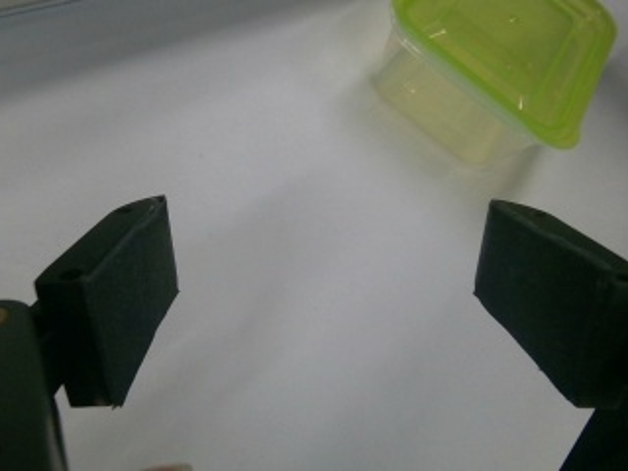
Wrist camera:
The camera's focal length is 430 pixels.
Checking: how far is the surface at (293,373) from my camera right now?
The camera is 6.4 inches from the surface at (293,373).
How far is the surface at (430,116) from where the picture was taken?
I'd say 9.9 inches.
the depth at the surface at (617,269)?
I'd estimate 3.0 inches.
